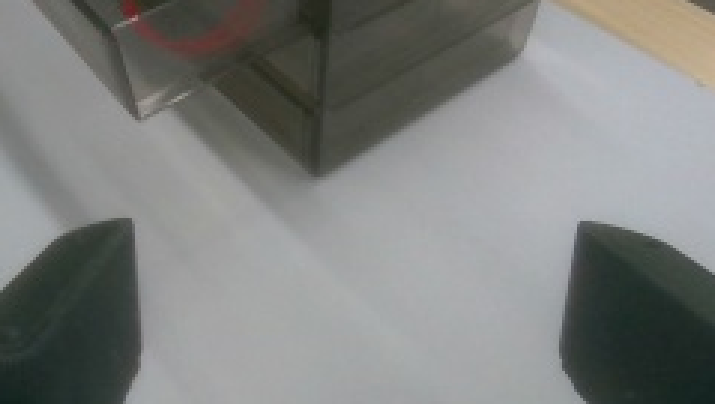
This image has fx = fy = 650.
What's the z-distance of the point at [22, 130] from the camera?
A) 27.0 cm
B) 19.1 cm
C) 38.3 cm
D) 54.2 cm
A
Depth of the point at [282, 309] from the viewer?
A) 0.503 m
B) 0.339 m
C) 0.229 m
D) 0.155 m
C
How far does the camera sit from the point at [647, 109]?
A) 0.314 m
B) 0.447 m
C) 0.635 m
A
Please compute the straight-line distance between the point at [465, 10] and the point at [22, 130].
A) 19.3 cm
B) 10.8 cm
A
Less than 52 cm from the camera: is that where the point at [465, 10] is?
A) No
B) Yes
B
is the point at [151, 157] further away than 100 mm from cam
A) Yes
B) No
A
